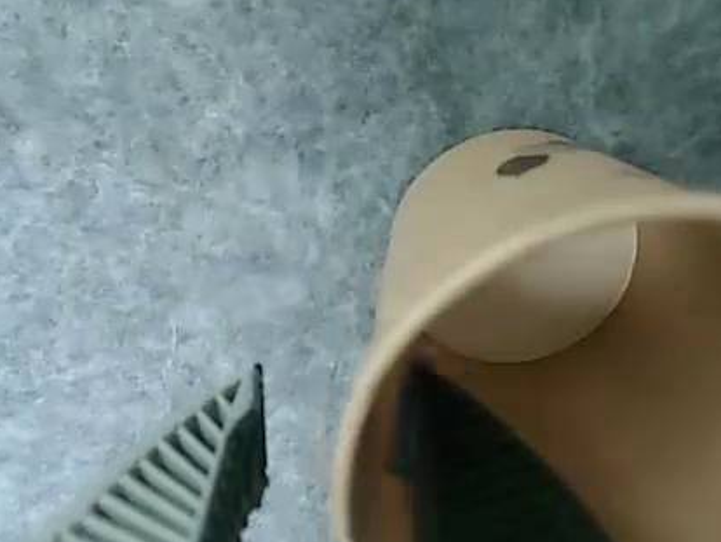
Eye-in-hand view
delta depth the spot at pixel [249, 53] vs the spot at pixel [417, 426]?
The depth gap between the spot at pixel [417, 426] and the farther spot at pixel [249, 53] is 3.3 cm.
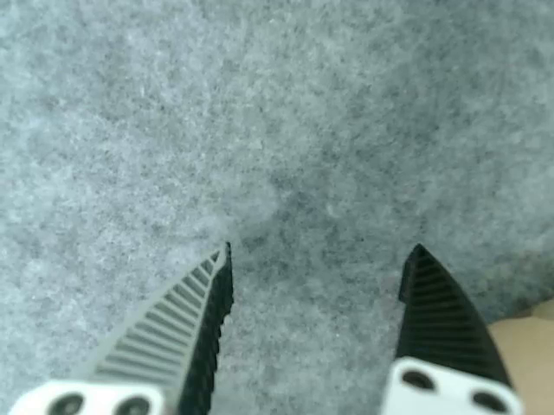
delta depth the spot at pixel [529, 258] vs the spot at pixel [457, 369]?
The depth gap between the spot at pixel [457, 369] and the farther spot at pixel [529, 258] is 7.8 cm.
